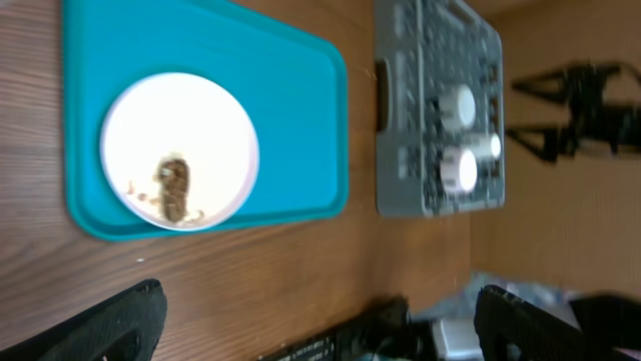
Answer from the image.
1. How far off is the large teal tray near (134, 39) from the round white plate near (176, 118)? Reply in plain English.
They're about 3.8 inches apart.
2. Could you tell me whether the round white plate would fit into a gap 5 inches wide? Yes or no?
no
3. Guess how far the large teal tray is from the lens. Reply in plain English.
That's 14.3 inches.
